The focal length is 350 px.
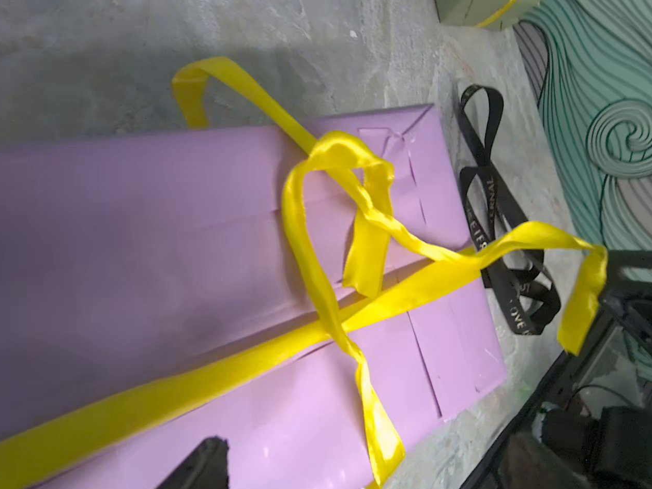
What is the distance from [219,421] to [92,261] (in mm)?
69

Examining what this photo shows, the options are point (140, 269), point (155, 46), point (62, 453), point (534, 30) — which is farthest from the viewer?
point (534, 30)

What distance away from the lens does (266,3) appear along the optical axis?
31.4cm

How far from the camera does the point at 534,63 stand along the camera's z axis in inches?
21.75

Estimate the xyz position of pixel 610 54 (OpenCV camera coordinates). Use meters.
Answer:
(0.427, -0.266, 0.475)

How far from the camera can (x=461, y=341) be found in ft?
0.63

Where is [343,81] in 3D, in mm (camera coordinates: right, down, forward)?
(19, -148, 342)

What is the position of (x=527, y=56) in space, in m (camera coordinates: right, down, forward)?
(0.343, -0.299, 0.557)

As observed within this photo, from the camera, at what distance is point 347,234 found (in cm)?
17.0

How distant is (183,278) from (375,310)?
0.271 feet

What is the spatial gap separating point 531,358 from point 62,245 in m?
0.49

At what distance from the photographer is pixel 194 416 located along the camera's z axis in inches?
5.24

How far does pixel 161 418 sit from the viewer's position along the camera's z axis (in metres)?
0.12

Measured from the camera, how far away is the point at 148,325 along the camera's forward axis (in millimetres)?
132

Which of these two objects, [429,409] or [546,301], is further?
[546,301]

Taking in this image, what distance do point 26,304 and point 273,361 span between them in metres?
0.08

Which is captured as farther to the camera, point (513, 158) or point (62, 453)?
point (513, 158)

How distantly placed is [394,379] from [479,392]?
6.2 centimetres

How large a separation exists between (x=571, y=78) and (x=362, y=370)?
0.61m

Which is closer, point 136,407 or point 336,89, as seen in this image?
point 136,407

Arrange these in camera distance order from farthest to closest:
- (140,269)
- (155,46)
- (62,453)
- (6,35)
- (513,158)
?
(513,158), (155,46), (6,35), (140,269), (62,453)

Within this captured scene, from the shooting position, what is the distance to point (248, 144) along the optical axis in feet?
0.51

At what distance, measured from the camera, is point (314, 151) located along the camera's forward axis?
0.512 ft
